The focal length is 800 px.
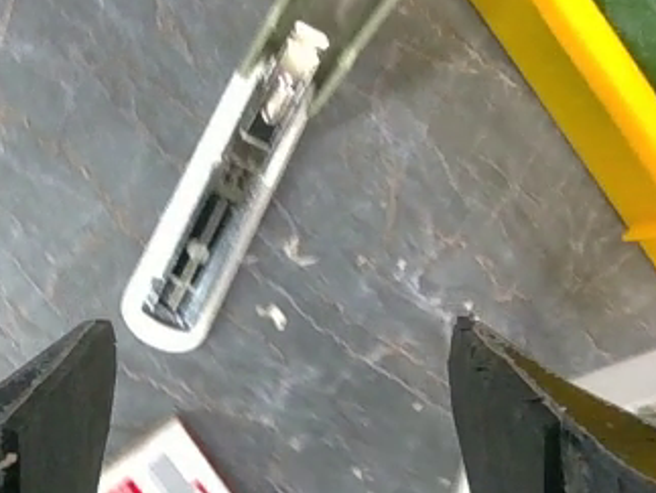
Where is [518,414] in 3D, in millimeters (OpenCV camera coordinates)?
(26, 23, 108)

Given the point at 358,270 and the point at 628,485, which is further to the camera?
the point at 358,270

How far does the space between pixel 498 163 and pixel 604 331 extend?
0.263ft

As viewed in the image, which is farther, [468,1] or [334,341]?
[468,1]

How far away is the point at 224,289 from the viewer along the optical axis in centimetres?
27.1

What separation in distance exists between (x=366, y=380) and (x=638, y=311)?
0.12 metres

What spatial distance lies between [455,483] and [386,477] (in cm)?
2.7

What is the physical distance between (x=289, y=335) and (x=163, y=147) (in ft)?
0.26

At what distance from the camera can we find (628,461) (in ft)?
0.28

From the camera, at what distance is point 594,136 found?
29.9 centimetres

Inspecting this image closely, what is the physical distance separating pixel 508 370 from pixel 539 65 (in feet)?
0.69

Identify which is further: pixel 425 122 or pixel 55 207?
pixel 425 122

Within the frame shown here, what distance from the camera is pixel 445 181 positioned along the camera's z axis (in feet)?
1.00

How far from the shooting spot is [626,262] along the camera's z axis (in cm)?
32.6

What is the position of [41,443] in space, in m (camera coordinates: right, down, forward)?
(-0.037, 0.026, 0.102)

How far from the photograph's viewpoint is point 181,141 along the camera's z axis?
279mm

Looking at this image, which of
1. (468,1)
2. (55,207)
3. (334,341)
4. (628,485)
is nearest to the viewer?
(628,485)

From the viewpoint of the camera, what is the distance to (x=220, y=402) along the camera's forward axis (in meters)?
0.28

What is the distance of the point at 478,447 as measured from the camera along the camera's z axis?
0.13 m

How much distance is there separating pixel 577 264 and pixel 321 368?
112 millimetres

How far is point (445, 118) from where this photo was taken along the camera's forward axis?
308 millimetres

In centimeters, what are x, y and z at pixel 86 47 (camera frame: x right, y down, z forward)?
(-8.4, -6.9, 27.2)

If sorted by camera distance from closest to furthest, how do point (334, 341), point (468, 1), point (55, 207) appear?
point (55, 207) → point (334, 341) → point (468, 1)
